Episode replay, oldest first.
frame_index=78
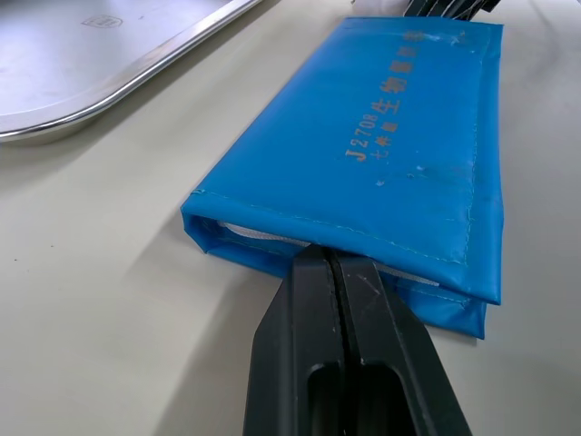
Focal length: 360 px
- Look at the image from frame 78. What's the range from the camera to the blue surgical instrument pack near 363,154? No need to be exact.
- 11 centimetres
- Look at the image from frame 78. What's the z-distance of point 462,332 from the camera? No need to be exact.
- 10 centimetres
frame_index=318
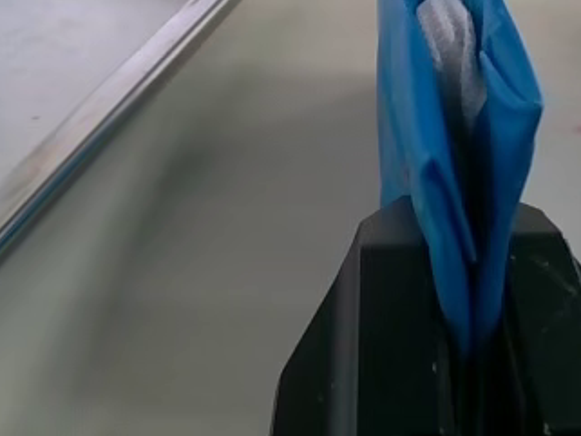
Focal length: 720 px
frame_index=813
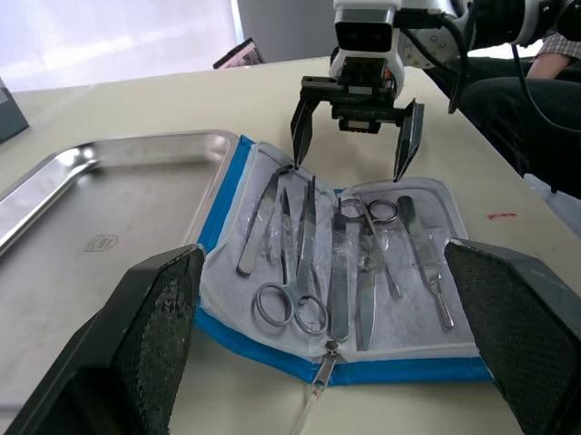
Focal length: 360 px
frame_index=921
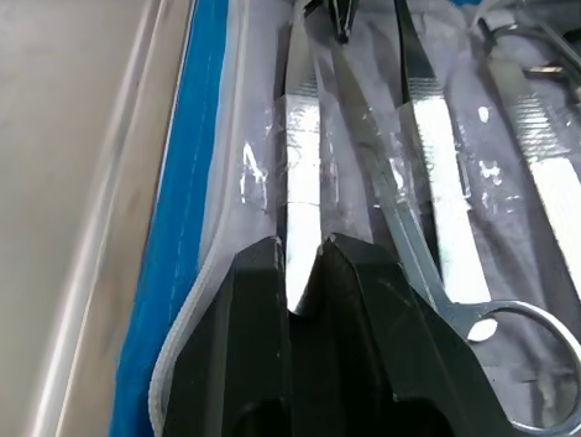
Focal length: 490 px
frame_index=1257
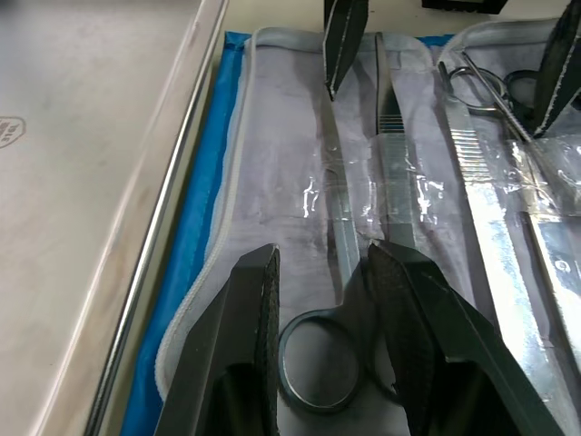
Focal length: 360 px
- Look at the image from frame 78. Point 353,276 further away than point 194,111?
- no
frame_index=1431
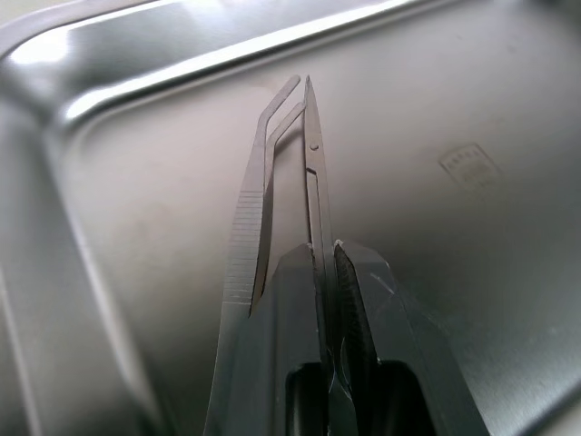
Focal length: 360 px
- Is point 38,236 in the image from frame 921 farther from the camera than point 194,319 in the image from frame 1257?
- yes
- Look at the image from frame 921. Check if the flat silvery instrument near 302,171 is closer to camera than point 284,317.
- no
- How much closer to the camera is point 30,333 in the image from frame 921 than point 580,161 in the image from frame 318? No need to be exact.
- 10 centimetres
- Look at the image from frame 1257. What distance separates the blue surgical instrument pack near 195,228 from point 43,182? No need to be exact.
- 6 centimetres
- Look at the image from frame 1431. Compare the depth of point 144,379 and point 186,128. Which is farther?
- point 186,128
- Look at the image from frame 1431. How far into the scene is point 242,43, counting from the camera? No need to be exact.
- 14 centimetres
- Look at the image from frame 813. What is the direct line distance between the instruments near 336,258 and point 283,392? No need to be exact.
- 9 centimetres
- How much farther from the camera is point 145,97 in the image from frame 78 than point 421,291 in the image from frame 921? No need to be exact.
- 9 centimetres
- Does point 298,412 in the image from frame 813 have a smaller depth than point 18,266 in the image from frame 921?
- no
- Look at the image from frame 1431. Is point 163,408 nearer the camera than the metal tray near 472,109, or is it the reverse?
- point 163,408
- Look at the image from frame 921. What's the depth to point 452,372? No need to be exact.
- 6 centimetres
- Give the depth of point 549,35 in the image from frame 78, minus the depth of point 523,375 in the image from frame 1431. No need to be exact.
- 19 centimetres
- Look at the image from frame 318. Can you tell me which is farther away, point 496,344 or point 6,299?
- point 6,299
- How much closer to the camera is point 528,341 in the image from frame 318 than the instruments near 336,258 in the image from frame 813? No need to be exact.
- 17 centimetres
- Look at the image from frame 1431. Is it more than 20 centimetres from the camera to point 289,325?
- no
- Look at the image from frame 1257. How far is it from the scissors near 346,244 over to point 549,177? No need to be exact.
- 7 centimetres
